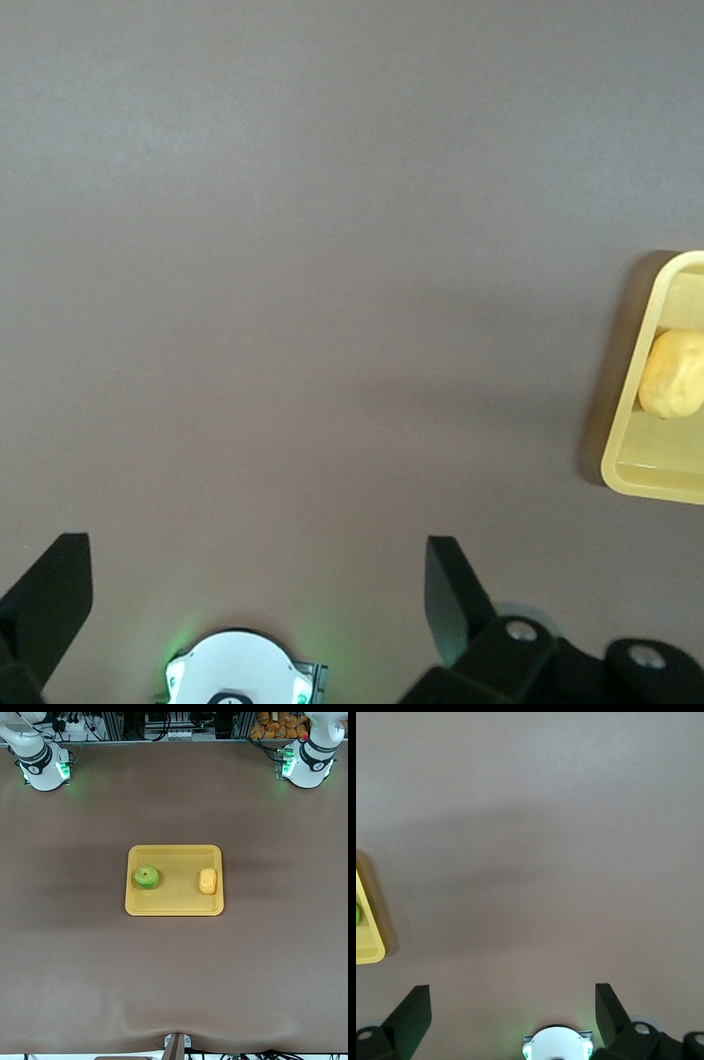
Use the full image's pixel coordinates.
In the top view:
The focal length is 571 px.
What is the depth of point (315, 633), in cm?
69.6
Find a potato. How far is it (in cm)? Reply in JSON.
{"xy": [681, 370], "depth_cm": 54.1}
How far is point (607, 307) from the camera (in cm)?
57.3
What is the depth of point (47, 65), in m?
0.553
